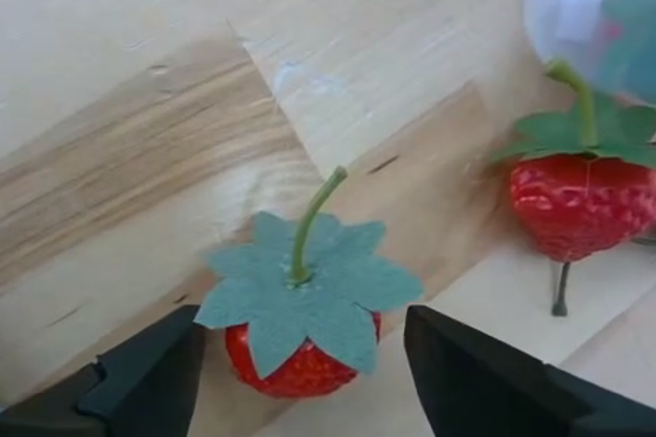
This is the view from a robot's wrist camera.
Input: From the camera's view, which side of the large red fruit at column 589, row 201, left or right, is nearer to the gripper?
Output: left
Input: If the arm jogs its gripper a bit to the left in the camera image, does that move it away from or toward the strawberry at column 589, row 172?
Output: away from
